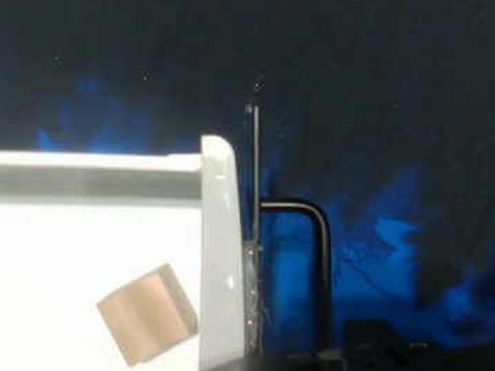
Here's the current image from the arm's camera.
Operator: How wide must the gripper open to fit around the tan block?
Robot: I'd put it at 3.5cm.
